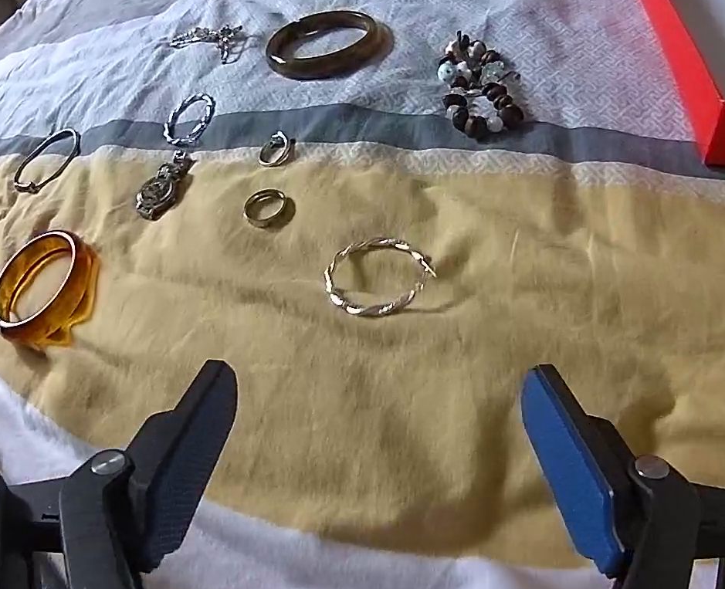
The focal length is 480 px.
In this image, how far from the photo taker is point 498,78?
224mm

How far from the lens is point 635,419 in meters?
0.137

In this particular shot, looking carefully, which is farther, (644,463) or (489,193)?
(489,193)

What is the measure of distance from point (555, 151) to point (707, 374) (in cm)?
11.7

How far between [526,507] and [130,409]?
0.514 feet

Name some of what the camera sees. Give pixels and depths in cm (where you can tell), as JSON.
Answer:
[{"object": "watch", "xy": [158, 190], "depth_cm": 24.3}, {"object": "bead bracelet", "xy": [480, 86]}, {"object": "dark bangle", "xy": [330, 44]}, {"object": "twisted silver bangle", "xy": [380, 286]}]

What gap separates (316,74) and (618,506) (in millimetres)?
261

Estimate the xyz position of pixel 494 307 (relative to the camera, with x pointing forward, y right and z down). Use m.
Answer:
(0.166, 0.047, 0.005)

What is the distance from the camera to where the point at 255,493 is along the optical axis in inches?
6.04

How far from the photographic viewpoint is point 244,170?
0.765 feet

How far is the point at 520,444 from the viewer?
0.143 metres

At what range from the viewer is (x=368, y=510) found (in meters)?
0.144

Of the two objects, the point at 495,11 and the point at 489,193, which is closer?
the point at 489,193

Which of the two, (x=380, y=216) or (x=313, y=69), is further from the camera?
(x=313, y=69)

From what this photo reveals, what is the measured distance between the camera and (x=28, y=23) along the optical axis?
577mm

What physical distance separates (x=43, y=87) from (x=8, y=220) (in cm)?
20.8

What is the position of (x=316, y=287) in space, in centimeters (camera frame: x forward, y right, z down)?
(18.6, -1.8, -0.3)

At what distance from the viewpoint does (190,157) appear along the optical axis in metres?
0.252
